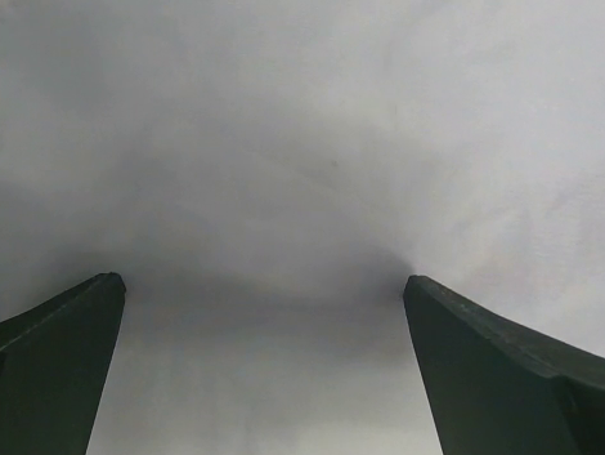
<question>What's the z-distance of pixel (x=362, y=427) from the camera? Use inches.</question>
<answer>6.7 in</answer>
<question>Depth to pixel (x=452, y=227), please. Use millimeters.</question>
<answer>153 mm</answer>
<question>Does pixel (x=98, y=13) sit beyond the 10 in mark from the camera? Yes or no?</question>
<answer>no</answer>
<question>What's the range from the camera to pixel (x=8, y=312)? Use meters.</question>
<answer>0.145 m</answer>
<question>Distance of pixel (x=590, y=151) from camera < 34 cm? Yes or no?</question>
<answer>yes</answer>
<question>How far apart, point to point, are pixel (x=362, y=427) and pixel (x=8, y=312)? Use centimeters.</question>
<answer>11.9 cm</answer>
